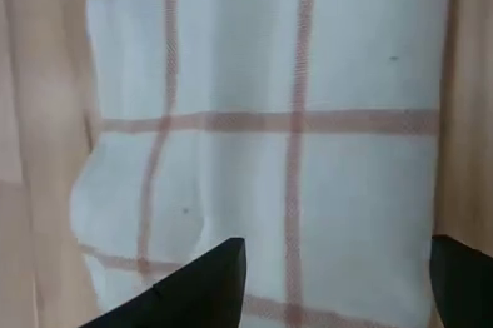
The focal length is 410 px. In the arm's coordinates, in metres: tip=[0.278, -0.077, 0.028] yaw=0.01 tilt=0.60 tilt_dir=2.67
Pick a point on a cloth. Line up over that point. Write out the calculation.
Cloth: pixel (267, 56)
Spot straight below the gripper: (382, 238)
Gap right in the picture ≈ -0.044 m
Gap up in the picture ≈ 0.064 m
Picture right, in the arm's axes = (cos(yaw), sin(yaw)) = (cos(0.01), sin(0.01)) = (1.000, 0.010)
Picture up, in the arm's axes = (-sin(yaw), cos(yaw)) = (-0.010, 1.000)
Move = gap right × picture right + gap up × picture up = -0.044 × (1.000, 0.010) + 0.064 × (-0.010, 1.000) = (-0.045, 0.064) m
Target = tip + move = (0.278, -0.077) + (-0.045, 0.064) = (0.233, -0.013) m
Length of the move = √((-0.045)² + 0.064²) = 0.078 m
Lined up before moving (within 0.02 m)? 0.078 ≥ 0.02, so no
